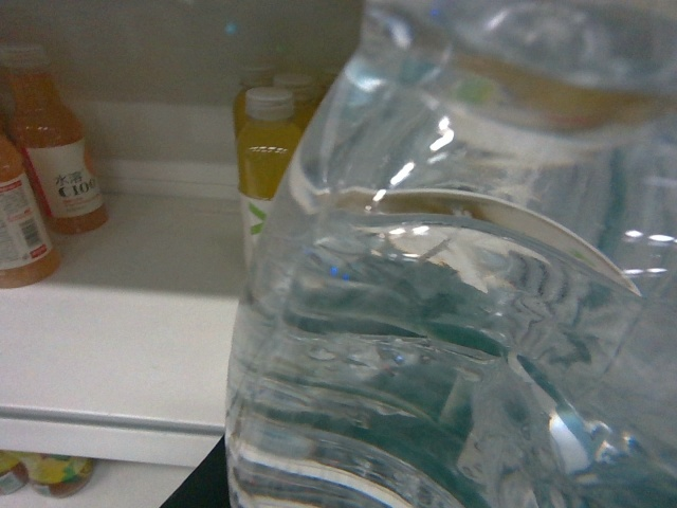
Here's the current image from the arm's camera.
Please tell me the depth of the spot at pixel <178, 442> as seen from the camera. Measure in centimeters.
Looks like 30.2 cm.
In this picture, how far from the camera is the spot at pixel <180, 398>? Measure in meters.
Approximately 0.318 m.
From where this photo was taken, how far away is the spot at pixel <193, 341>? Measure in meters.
The depth is 0.367 m.
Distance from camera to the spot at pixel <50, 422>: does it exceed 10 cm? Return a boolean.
true
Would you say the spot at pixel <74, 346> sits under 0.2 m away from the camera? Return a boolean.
false
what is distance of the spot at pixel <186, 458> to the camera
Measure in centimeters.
Roughly 30.9 cm from the viewpoint.
